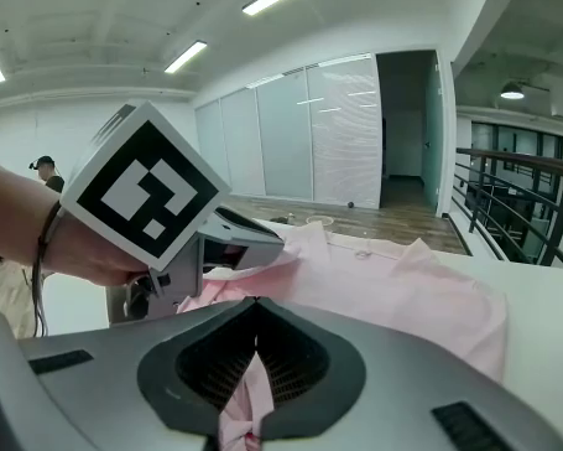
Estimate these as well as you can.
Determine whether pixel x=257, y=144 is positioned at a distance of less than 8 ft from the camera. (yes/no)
no
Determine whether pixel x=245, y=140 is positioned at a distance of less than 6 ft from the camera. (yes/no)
no
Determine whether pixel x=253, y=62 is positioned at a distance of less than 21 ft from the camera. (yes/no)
yes
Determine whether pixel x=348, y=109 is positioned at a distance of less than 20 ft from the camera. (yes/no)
yes
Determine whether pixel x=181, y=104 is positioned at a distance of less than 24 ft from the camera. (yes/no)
yes
